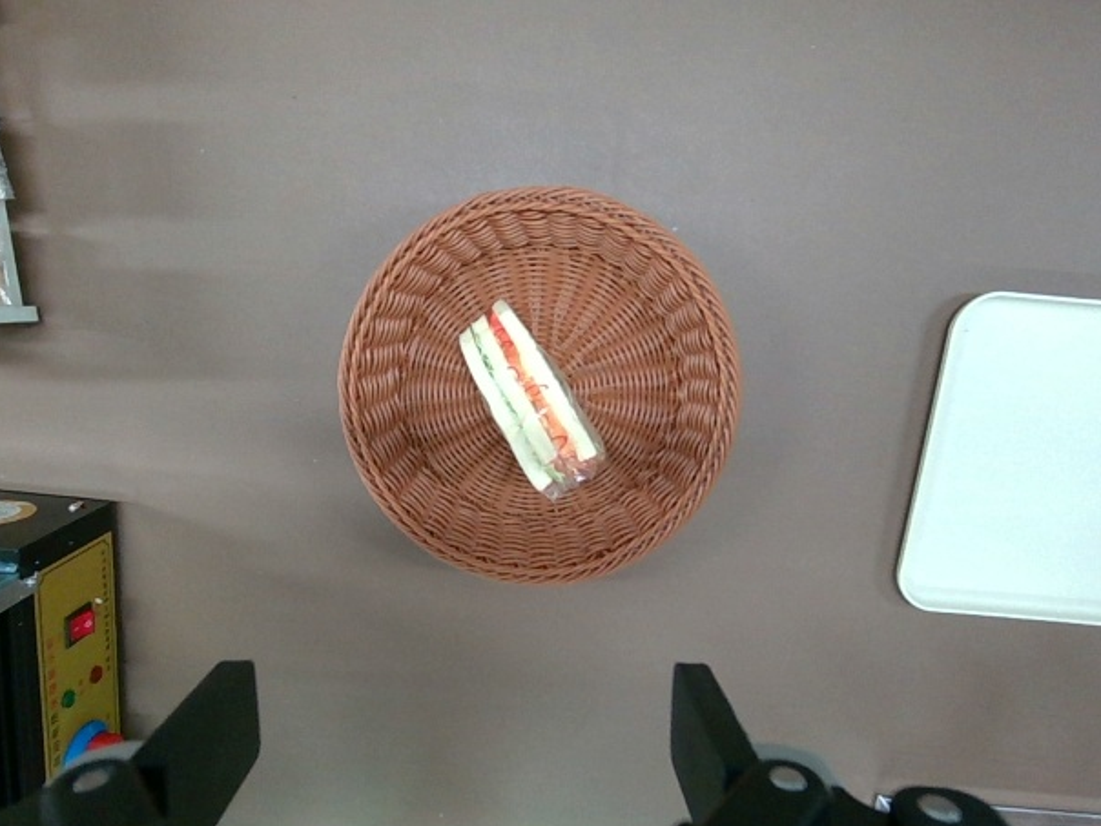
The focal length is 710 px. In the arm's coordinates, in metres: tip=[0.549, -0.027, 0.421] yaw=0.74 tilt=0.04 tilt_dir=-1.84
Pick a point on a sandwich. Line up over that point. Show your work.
Sandwich: at (531, 403)
Where the gripper would land: (517, 438)
Gap right in the image ~ 0.009 m
Gap up in the image ~ 0.022 m
Image right, in the arm's axes = (cos(yaw), sin(yaw)) = (cos(0.74), sin(0.74)) = (0.738, 0.674)
Image up, in the arm's axes = (-sin(yaw), cos(yaw)) = (-0.674, 0.738)
Move = gap right * image right + gap up * image up = 0.009 * (0.738, 0.674) + 0.022 * (-0.674, 0.738) = (-0.008, 0.022) m
Goal = tip + move = (0.549, -0.027) + (-0.008, 0.022) = (0.541, -0.005) m
Length of the move = sqrt((-0.008)**2 + 0.022**2) = 0.023 m
Lined up already (within 0.02 m)? 0.023 >= 0.02, so no
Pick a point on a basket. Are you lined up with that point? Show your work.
Basket: at (412, 478)
Where the gripper would land: (517, 438)
Gap right in the image ~ -0.088 m
Gap up in the image ~ -0.047 m
Image right, in the arm's axes = (cos(yaw), sin(yaw)) = (cos(0.74), sin(0.74)) = (0.738, 0.674)
Image up, in the arm's axes = (-sin(yaw), cos(yaw)) = (-0.674, 0.738)
Move = gap right * image right + gap up * image up = -0.088 * (0.738, 0.674) + (-0.047) * (-0.674, 0.738) = (-0.033, -0.094) m
Goal = tip + move = (0.549, -0.027) + (-0.033, -0.094) = (0.516, -0.121) m
Length of the move = sqrt((-0.033)**2 + (-0.094)**2) = 0.100 m
Lined up (within 0.02 m)? 0.100 >= 0.02, so no
